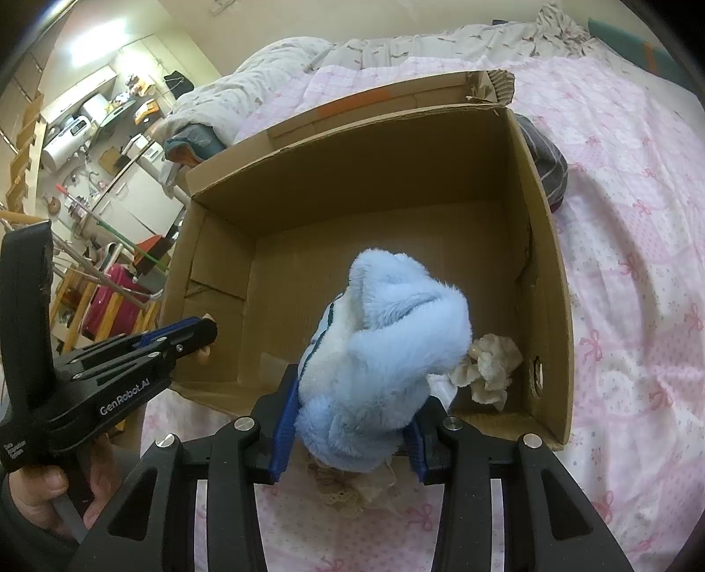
Measured from the camera, the fluffy blue plush near 378,361 is 0.07 m away.
Of the point at 136,216 and the point at 278,328, nearest the camera position is the point at 278,328.
The distance between the lens and the point at 151,196 is 1.95 m.
From the camera's viewpoint, the farther of the point at 212,298 and the point at 533,140 is the point at 212,298.
The Euclidean distance from the point at 533,140 to the fluffy blue plush near 378,361 measures 0.24 m.
The point at 547,302 sits 0.11 m from the camera.
From where the picture was taken, the point at 351,532 is about 0.15 m away.
In the real scene, the point at 547,302 and the point at 136,216 are separated by 2.81 m, point to point.
